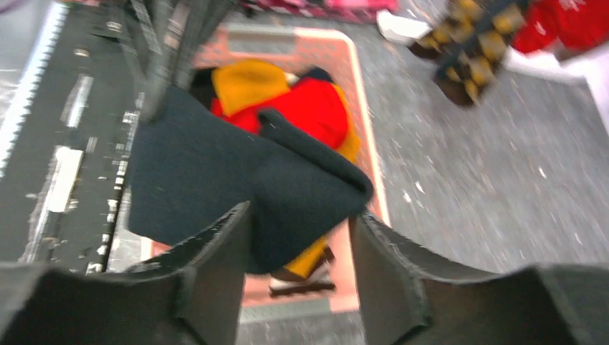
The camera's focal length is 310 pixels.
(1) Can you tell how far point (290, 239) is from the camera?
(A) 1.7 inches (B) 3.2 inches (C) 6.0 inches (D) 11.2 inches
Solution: (C)
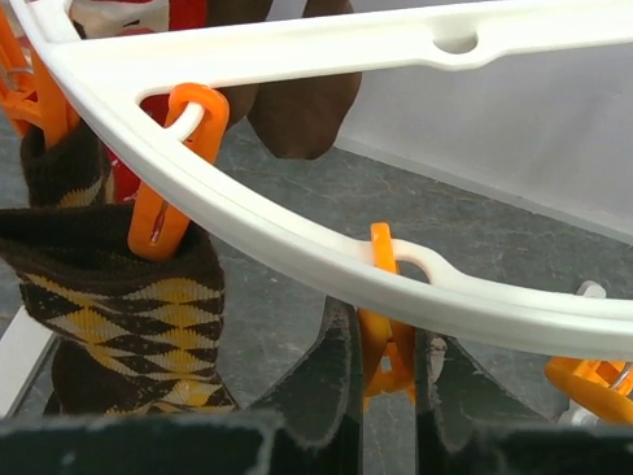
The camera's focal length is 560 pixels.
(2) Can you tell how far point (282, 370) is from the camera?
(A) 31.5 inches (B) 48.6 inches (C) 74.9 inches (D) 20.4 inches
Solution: (D)
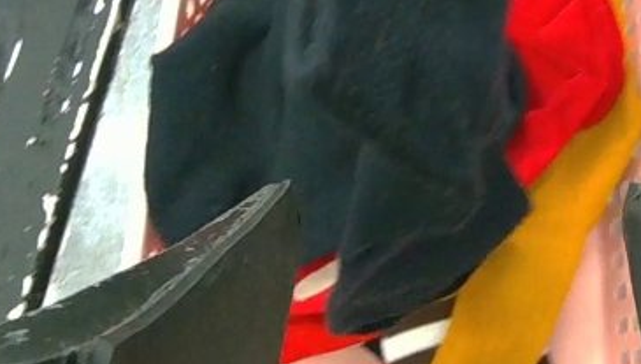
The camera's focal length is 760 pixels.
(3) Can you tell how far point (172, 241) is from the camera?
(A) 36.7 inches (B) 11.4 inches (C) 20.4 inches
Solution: (B)
